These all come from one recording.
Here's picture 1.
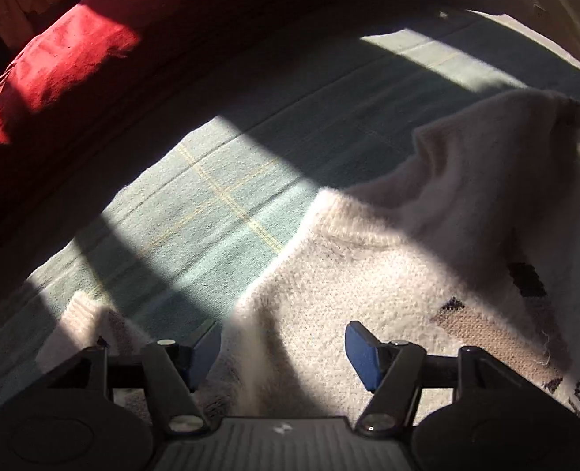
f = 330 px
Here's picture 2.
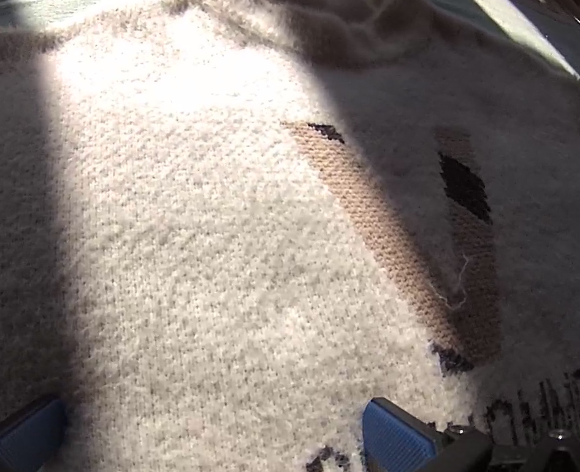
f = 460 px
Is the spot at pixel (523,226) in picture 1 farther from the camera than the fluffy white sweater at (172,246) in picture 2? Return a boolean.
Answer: true
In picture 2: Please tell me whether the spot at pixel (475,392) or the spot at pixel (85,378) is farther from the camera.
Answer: the spot at pixel (475,392)
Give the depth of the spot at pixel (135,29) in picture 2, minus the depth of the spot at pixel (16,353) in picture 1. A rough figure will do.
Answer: -41 millimetres
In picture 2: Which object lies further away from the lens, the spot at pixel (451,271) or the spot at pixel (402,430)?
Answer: the spot at pixel (451,271)
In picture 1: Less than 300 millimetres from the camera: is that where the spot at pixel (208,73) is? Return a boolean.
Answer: false
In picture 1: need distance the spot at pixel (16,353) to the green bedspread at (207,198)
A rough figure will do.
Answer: about 295 millimetres
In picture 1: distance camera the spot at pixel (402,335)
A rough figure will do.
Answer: about 221 millimetres
